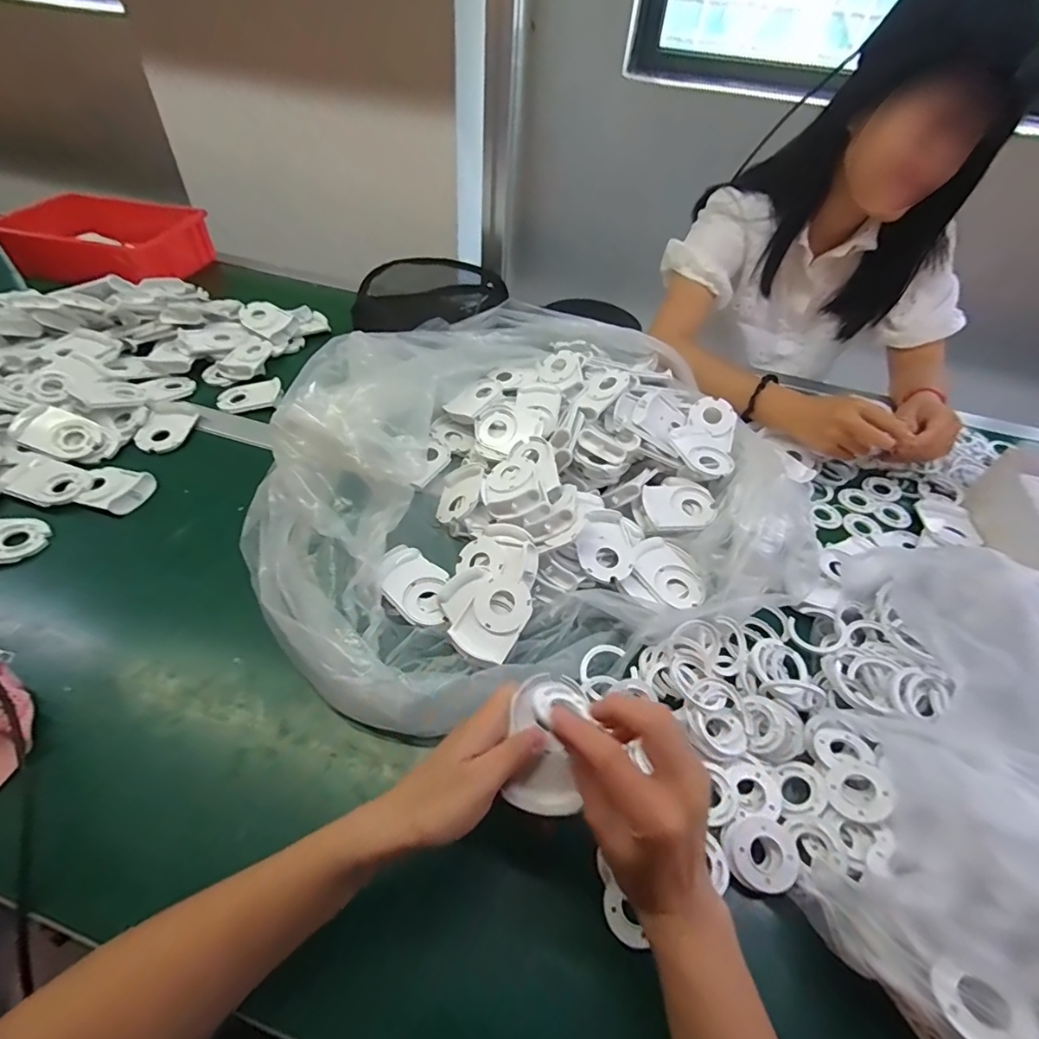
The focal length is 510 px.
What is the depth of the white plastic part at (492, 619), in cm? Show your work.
Endpoints: (485, 573), (485, 662)
Actual span ≈ 8.3 cm
Span in the image = 662 - 573 = 89 px
Distance = focal length × actual span / span in the image = 510 × 8.3 / 89 = 47.6 cm
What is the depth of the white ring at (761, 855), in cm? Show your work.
Endpoints: (761, 815), (761, 893)
Actual span ≈ 5.8 cm
Span in the image = 893 - 815 = 78 px
Distance = focal length × actual span / span in the image = 510 × 5.8 / 78 = 37.9 cm
